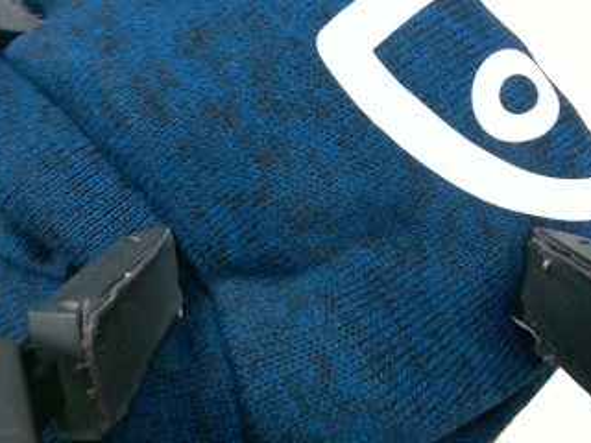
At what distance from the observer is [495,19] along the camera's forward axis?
12.8cm

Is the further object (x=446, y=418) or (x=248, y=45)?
(x=248, y=45)

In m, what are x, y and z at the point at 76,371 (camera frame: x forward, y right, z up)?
(0.064, -0.034, -0.023)

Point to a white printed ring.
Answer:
(516,93)

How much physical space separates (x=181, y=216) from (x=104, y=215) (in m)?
0.02

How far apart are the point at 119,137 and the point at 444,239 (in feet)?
0.27

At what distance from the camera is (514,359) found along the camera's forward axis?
0.299 ft

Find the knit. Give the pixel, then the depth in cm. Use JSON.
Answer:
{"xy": [276, 203], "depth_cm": 9.7}

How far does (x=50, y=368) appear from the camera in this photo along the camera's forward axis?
0.207 ft

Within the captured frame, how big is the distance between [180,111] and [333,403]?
0.08 meters

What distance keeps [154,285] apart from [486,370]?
0.08 metres

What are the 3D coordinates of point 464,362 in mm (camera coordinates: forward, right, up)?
(90, 39, -32)

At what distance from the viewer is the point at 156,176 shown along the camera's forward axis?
0.10 m

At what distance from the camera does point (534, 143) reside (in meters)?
0.10

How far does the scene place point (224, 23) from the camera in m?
0.13

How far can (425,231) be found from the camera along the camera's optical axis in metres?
0.10

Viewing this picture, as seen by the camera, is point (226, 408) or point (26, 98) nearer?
point (226, 408)

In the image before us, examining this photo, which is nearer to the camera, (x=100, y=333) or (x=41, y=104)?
(x=100, y=333)

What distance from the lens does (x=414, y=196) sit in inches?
3.93
